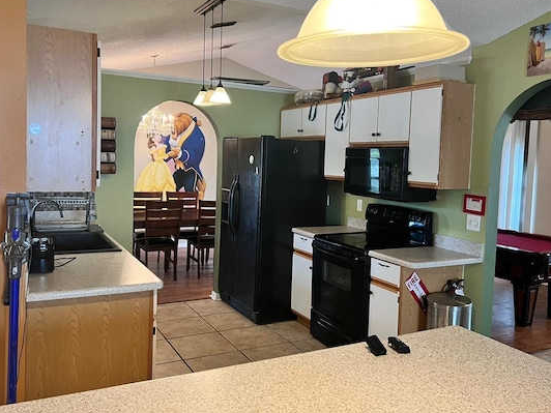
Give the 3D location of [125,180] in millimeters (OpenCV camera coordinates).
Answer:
(-1443, -251, 4834)

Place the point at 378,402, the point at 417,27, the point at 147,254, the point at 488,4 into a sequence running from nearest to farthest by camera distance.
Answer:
1. the point at 417,27
2. the point at 378,402
3. the point at 488,4
4. the point at 147,254

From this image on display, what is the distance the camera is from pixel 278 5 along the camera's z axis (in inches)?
101

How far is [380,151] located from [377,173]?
0.17 metres

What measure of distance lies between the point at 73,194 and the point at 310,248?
1991mm

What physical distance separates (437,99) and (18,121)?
2.58 metres

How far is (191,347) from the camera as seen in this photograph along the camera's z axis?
405cm

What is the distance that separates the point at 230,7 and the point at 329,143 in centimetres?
146

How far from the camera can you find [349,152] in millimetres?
4189

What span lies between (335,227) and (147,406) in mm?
3631

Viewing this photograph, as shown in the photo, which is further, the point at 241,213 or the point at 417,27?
the point at 241,213

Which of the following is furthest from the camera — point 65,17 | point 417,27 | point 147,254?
point 147,254

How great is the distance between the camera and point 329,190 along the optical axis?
5037 millimetres

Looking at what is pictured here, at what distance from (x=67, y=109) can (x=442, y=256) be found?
257cm

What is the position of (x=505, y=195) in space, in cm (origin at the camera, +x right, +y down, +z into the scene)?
(320, -16, 701)

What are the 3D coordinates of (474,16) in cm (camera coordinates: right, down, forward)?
(119, -114, 298)

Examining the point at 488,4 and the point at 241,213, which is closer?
the point at 488,4

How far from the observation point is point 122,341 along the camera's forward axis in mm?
2480

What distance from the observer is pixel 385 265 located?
3.45 m

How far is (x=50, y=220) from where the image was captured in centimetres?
336

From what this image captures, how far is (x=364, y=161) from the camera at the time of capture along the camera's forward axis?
13.2 ft

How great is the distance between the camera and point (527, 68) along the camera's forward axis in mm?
3147

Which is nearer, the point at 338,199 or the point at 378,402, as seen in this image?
the point at 378,402
